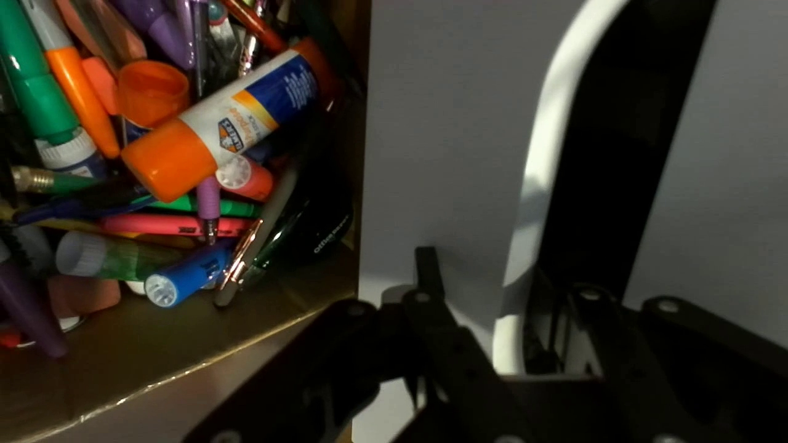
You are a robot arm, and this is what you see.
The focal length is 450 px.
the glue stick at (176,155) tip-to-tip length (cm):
9.7
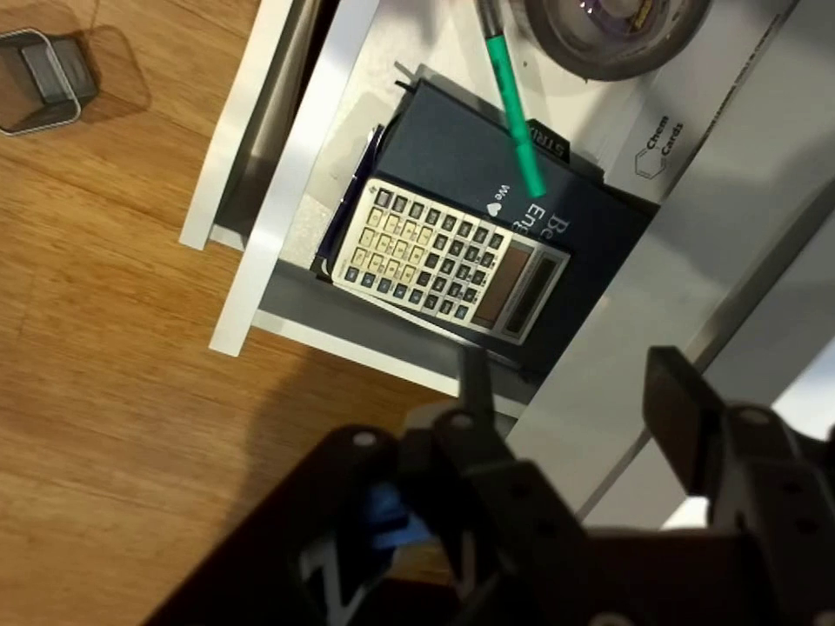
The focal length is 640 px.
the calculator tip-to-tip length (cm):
13.4
